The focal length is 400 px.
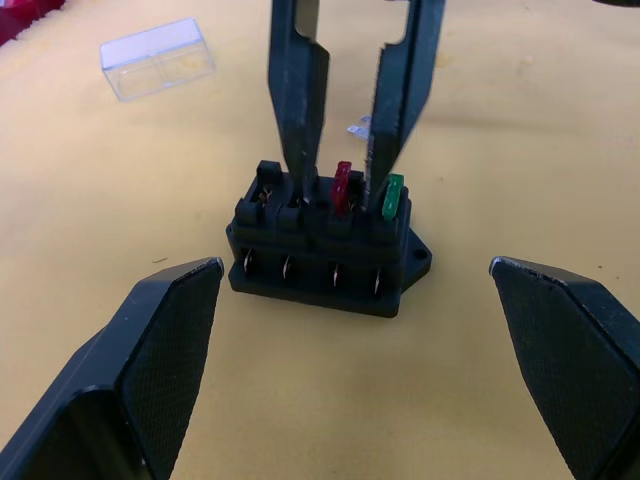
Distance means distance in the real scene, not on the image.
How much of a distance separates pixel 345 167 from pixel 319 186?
0.01 metres

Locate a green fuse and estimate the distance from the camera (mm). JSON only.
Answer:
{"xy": [393, 195], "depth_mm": 132}

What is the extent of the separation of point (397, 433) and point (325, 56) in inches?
4.88

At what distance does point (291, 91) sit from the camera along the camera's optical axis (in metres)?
0.12

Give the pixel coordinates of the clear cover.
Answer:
[158,57]

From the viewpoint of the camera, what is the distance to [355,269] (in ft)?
0.47

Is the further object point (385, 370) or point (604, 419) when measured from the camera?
point (385, 370)

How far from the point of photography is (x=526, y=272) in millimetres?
87

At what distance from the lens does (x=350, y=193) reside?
14.2 centimetres

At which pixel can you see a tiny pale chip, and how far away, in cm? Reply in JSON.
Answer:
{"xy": [355, 128], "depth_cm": 21.2}

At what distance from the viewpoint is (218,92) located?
25.6 cm

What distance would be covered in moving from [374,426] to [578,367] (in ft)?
0.24

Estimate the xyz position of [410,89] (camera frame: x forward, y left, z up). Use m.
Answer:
(0.114, -0.026, 0.043)

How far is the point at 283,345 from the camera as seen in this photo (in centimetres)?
14.8

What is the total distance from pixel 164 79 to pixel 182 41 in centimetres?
4.1

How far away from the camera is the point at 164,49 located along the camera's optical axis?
0.24m

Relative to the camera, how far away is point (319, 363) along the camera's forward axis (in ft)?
0.46

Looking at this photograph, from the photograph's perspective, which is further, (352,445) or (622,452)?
(352,445)

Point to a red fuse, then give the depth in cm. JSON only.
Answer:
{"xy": [343, 185], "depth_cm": 13.8}

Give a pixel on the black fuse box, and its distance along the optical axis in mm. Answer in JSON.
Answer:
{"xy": [320, 263], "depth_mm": 147}

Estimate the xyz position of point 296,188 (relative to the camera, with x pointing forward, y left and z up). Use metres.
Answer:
(0.142, 0.008, 0.018)

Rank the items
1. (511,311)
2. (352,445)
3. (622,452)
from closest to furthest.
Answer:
(622,452), (511,311), (352,445)
